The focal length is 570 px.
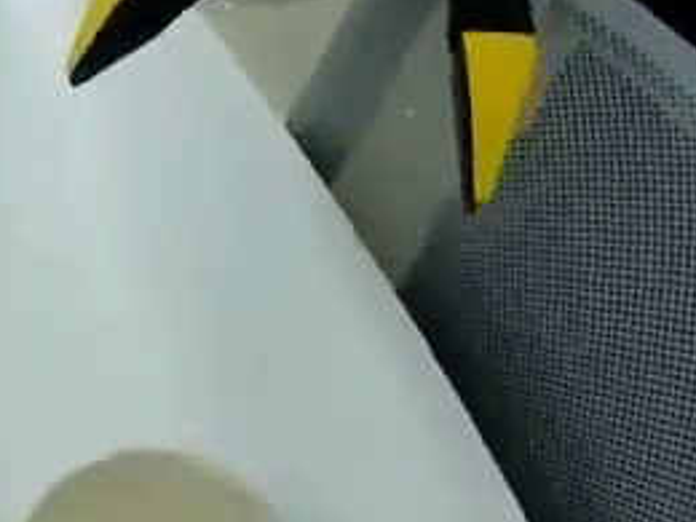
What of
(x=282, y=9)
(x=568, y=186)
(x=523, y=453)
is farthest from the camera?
(x=282, y=9)

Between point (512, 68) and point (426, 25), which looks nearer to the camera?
point (512, 68)

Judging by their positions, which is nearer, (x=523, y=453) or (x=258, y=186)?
(x=523, y=453)

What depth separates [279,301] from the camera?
277mm

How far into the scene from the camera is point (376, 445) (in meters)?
0.240

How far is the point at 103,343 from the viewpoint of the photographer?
9.76 inches

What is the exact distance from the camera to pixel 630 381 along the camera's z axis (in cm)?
24.1

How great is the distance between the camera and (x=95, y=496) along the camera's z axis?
0.119 metres

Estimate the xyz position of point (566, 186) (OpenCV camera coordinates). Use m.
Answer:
(0.109, -0.039, 0.267)

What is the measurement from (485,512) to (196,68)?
34.2 cm

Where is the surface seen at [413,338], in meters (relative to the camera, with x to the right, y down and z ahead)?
(0.033, 0.038, 0.276)

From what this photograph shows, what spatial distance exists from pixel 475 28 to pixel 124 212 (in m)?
0.222

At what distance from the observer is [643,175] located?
237 mm

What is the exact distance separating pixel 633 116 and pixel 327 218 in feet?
0.562

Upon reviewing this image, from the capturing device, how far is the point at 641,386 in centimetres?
23.7

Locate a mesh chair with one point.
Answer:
[670,386]

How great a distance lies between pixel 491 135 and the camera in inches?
5.48

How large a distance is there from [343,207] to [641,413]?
0.718ft
